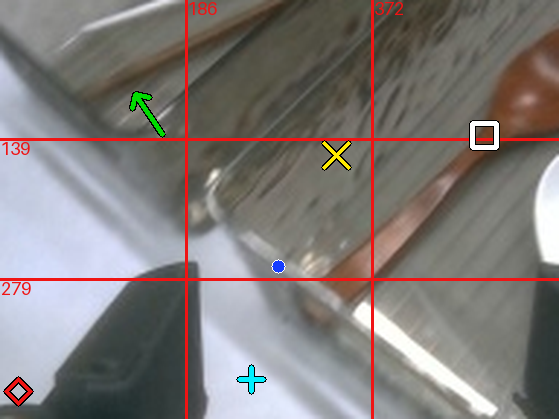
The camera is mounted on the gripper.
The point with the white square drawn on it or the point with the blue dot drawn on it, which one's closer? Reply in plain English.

Should be the point with the blue dot drawn on it.

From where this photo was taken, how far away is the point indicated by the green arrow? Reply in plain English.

Depth: 13.2 inches.

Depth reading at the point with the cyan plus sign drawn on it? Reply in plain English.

About 9.7 inches from the camera.

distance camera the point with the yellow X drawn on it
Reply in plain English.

I'd say 10.0 inches.

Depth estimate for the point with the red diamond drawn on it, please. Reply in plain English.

The depth is 10.4 inches.

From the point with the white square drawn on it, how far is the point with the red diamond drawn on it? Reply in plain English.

The distance is about 8.8 inches.

